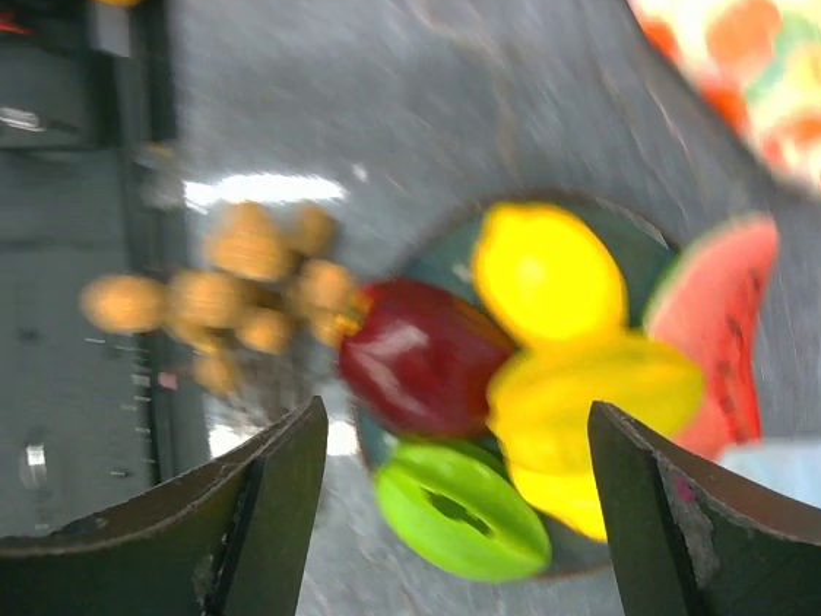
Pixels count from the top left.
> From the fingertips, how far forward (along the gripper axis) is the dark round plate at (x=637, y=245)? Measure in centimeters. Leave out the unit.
15
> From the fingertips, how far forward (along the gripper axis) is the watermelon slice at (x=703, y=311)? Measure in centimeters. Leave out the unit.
11
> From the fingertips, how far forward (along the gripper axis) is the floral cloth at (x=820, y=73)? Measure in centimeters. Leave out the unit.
21
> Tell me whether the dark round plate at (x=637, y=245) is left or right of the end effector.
right
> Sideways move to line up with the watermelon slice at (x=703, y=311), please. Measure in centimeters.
right: 12
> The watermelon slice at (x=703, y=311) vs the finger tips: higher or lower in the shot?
Higher
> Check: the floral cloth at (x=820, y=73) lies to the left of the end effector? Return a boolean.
False
